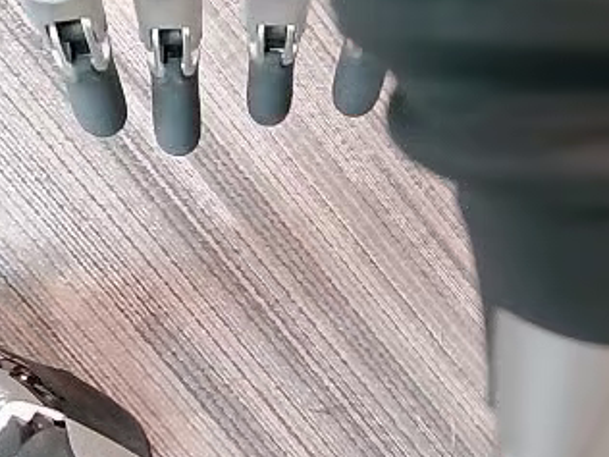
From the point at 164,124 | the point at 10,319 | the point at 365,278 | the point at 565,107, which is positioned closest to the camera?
the point at 565,107

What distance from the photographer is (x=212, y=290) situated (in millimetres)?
468

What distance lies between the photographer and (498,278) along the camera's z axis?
2.85 inches

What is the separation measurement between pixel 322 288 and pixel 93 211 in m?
0.205

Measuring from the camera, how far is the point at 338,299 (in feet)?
1.688

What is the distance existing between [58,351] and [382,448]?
0.932 feet

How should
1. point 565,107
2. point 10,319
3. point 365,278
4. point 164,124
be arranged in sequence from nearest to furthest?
point 565,107, point 164,124, point 10,319, point 365,278

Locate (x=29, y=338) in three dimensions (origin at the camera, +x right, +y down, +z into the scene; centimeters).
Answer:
(-20.7, 8.4, 41.4)

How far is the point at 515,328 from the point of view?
0.235 ft

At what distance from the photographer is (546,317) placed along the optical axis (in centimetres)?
6.8

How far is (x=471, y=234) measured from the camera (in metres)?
0.075

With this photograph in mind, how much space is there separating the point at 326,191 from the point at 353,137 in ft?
0.200

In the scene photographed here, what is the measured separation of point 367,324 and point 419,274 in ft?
0.237

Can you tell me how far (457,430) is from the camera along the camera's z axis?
0.551 m

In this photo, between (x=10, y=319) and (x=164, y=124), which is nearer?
(x=164, y=124)

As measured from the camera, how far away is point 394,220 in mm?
553

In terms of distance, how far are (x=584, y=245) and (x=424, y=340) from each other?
500 mm

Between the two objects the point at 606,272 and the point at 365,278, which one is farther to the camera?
the point at 365,278

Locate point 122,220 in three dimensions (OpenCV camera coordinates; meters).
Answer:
(-0.146, -0.006, 0.449)

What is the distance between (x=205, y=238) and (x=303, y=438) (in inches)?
7.22

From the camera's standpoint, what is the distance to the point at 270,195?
0.501 meters

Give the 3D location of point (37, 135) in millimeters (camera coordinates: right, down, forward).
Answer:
(-211, -74, 434)

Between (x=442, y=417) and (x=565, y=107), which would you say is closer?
(x=565, y=107)
